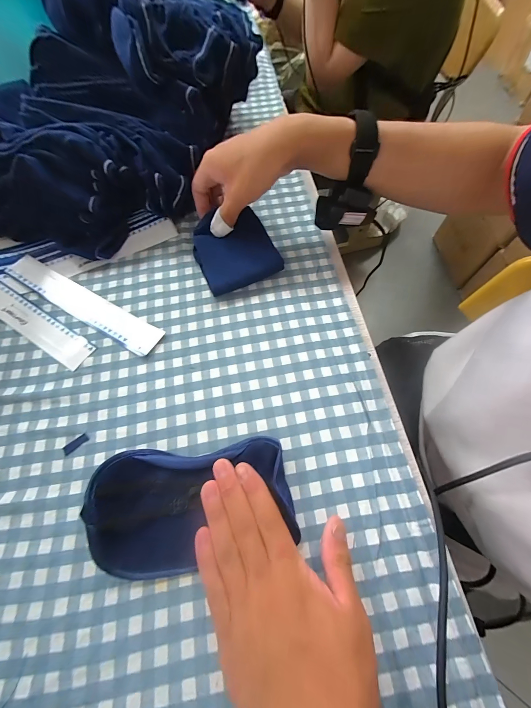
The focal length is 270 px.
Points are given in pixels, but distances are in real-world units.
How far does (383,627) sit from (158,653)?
161mm

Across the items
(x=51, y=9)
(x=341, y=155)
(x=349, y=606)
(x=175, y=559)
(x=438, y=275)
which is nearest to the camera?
(x=349, y=606)

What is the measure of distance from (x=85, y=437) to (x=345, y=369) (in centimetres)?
25.8

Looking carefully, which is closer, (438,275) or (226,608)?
(226,608)

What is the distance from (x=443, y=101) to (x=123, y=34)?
40.78 inches

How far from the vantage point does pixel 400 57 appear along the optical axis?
69.7 cm

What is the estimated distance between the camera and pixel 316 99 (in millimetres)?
833

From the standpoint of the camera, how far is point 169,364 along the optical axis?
0.283 meters

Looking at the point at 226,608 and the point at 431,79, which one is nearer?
the point at 226,608

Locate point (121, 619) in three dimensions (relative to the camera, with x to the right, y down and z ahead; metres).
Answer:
(-0.106, 0.196, 0.195)

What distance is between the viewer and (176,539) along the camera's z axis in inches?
8.20

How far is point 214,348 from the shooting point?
291 mm

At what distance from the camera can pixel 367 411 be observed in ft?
0.840

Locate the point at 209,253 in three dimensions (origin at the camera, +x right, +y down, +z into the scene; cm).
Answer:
(-6.9, -12.1, 33.2)

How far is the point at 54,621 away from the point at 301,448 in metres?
0.224

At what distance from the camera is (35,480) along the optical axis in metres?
0.235

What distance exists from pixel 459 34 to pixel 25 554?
1.349 m

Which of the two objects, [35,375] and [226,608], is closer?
[226,608]

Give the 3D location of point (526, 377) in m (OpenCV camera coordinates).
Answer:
(0.196, 0.018, 0.206)

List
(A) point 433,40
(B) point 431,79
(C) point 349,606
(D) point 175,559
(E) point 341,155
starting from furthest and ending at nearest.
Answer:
(B) point 431,79 → (A) point 433,40 → (E) point 341,155 → (D) point 175,559 → (C) point 349,606

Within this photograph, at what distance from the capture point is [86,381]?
275 millimetres

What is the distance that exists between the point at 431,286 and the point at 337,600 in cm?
127.5

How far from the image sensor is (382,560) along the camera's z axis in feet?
0.680
